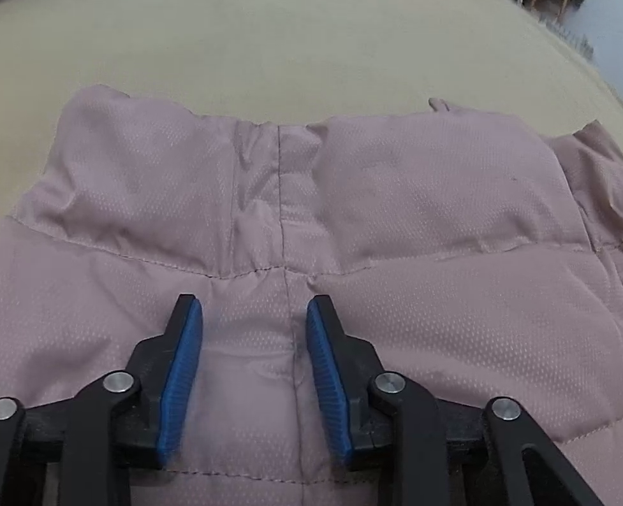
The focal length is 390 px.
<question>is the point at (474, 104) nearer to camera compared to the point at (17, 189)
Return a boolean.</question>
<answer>False</answer>
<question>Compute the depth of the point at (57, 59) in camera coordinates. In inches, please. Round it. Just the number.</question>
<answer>12</answer>
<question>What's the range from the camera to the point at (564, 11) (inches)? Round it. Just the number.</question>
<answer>57</answer>
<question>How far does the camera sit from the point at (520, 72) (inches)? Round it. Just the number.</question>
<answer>19</answer>
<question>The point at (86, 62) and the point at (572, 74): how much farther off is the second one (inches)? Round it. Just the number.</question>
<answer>11</answer>
